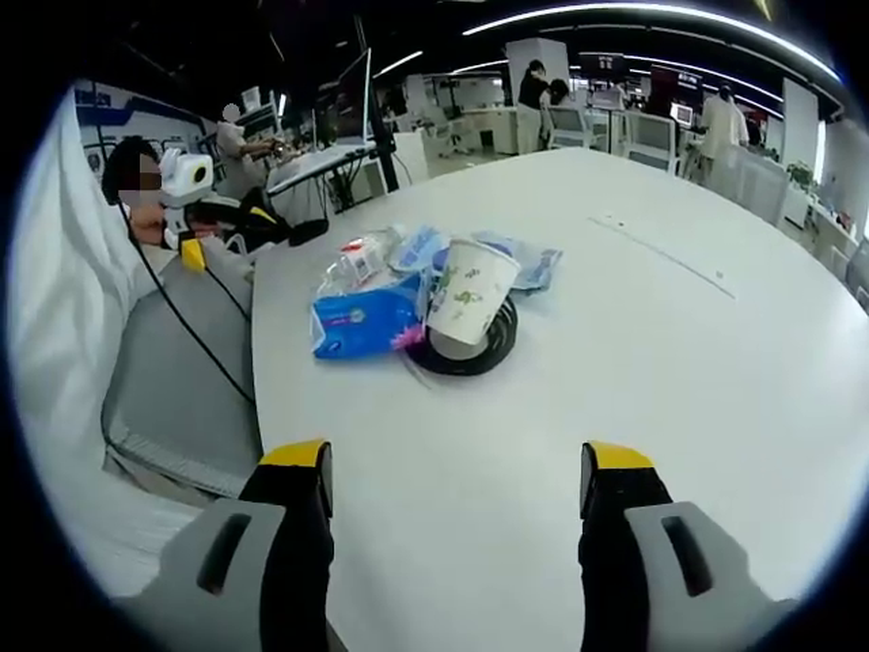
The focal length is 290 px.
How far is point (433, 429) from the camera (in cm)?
21.9
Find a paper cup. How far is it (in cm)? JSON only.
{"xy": [478, 277], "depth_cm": 23.2}
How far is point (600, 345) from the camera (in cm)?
25.3
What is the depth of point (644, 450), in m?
0.169
